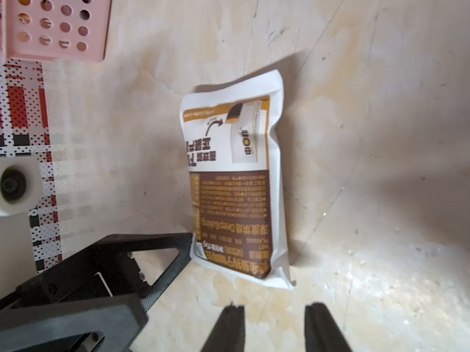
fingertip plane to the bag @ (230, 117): 9.1 centimetres
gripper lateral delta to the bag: 2.4 centimetres left
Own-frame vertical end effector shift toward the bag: up
